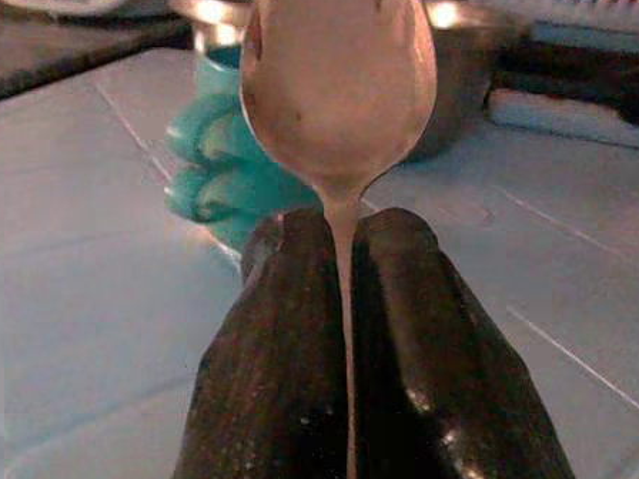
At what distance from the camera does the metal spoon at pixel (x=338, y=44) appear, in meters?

Its depth is about 0.12 m.

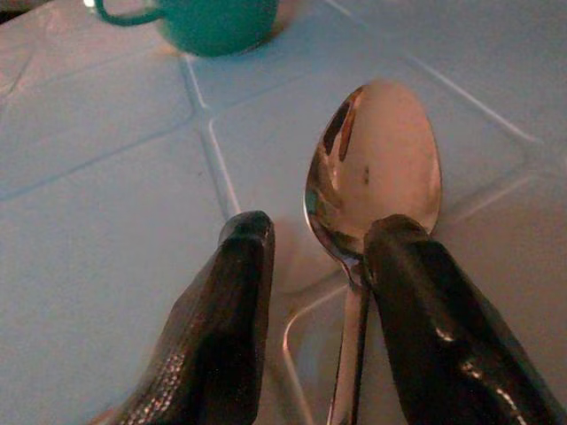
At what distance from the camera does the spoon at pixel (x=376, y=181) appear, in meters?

Its depth is about 0.11 m.

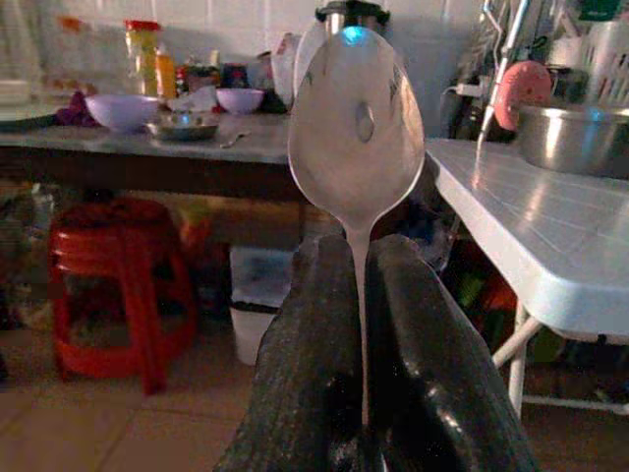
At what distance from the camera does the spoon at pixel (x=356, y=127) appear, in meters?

Its depth is about 0.12 m.

